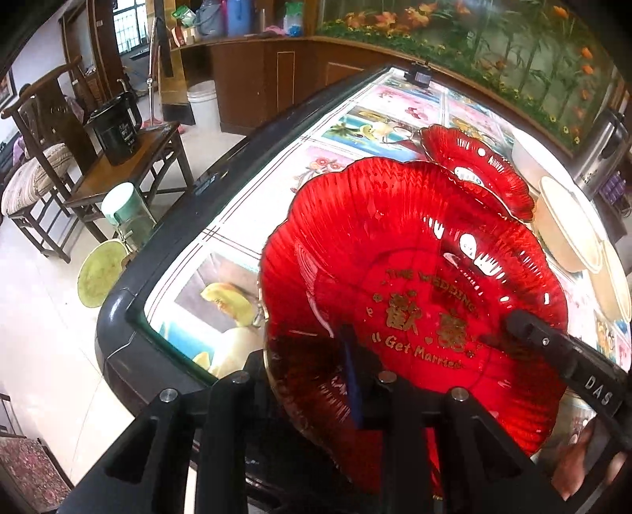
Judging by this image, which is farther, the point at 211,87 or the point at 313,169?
the point at 211,87

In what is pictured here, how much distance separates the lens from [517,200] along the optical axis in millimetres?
206

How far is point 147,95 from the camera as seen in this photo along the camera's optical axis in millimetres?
2022

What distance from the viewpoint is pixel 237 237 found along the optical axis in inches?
6.32

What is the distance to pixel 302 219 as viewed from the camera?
124 mm

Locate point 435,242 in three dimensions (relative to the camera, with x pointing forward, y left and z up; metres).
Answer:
(0.165, -0.091, 0.019)

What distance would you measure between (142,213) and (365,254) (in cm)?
34.1

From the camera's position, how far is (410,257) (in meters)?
0.159

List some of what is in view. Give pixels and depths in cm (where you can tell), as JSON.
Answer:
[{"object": "red glass plate", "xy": [415, 253]}, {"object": "wooden side table", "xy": [130, 174], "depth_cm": 57.5}]

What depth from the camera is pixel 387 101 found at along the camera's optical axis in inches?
12.50

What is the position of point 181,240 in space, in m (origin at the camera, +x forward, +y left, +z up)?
(0.156, 0.094, 0.019)

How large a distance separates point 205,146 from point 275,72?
69.0 centimetres

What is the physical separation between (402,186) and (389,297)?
0.078 m

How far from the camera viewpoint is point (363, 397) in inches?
2.83

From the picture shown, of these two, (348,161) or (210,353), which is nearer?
(210,353)

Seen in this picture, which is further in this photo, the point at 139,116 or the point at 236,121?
the point at 236,121

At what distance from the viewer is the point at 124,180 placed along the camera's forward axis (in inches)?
22.00

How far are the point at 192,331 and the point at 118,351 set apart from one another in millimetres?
57
